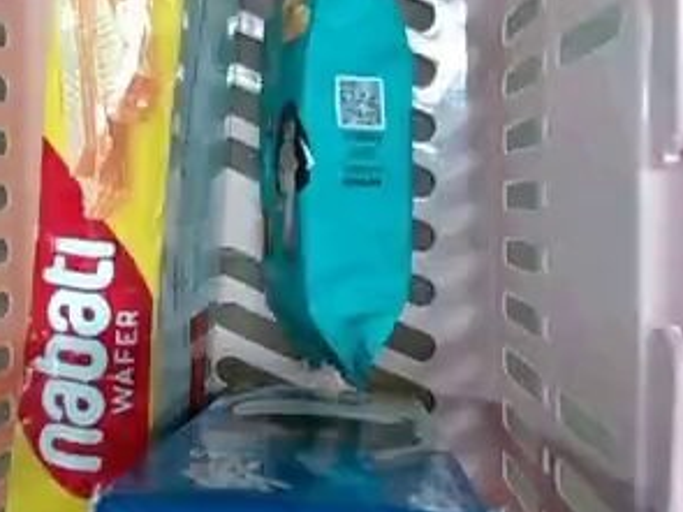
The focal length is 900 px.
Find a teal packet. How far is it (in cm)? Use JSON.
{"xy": [339, 56], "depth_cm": 24.7}
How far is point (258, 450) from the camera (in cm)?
17.5
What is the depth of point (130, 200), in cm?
20.3
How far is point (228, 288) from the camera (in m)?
0.299
